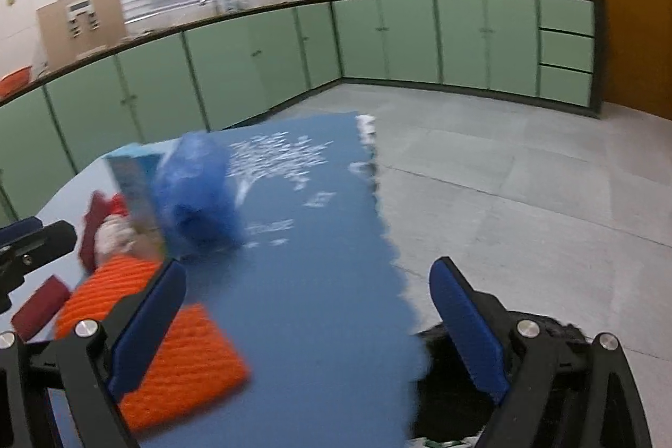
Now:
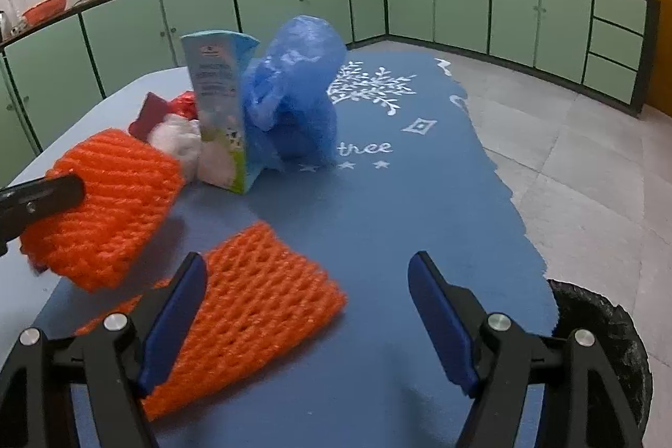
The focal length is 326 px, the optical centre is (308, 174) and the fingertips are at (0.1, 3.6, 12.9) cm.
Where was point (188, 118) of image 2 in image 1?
[124, 216]
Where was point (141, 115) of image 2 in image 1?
[90, 211]
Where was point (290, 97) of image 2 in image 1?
[185, 203]
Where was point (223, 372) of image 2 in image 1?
[156, 413]
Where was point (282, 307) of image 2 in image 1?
[197, 372]
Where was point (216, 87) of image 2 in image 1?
[135, 194]
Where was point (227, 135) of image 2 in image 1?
[151, 230]
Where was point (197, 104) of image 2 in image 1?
[126, 206]
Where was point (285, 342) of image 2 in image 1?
[200, 398]
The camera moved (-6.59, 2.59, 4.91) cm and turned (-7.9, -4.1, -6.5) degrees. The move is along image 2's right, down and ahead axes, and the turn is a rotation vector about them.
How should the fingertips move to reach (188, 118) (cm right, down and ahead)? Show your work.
Match in image 1: (124, 216)
Lens distortion: too large to triangulate
Depth by eye ≈ 27.3 cm
Right of the camera ≈ -10.8 cm
Down from the camera ≈ -5.0 cm
Offset = (right, down, depth) - fingertips = (-10.8, -5.0, 27.3) - (0.1, 3.6, 12.9) = (-10.9, -8.6, 14.4) cm
Would the fingertips close on that exact spot? no
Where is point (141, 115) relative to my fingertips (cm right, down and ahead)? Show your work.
Match in image 1: (90, 211)
Lens distortion: too large to triangulate
Depth by eye ≈ 27.1 cm
Right of the camera ≈ -15.6 cm
Down from the camera ≈ -5.5 cm
Offset = (right, down, depth) - fingertips = (-15.6, -5.5, 27.1) - (0.1, 3.6, 12.9) = (-15.7, -9.1, 14.2) cm
Would the fingertips close on that exact spot? no
